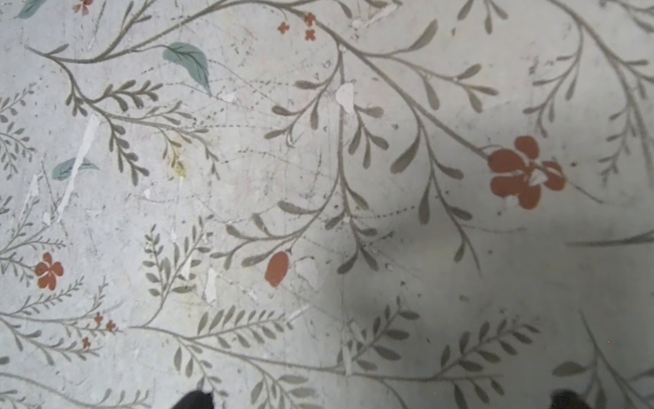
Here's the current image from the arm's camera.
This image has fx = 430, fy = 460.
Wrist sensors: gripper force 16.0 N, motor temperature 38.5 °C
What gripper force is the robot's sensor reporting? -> The gripper force is 16.0 N.
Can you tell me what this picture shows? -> It shows a worn, pale surface decorated with grey-brown leafy vines, orange-red flowers and a few blue-green leaves, with dark tips just visible at the bottom edge.
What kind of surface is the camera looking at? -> A scuffed, pale floral-patterned surface
How far into the scene is the floral desk at 388,131, counting from the camera? Report lengths in cm. -> ~12.6 centimeters
What is the distance between the camera and pixel 248,117? Report lengths in cm. -> ~14.7 centimeters
What's the camera's distance to pixel 107,239? Report lengths in cm. -> ~17.2 centimeters
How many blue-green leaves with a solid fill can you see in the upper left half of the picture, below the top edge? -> Two
How far from pixel 574,68 is the floral desk at 388,131? Report lengths in cm. -> ~5.3 centimeters
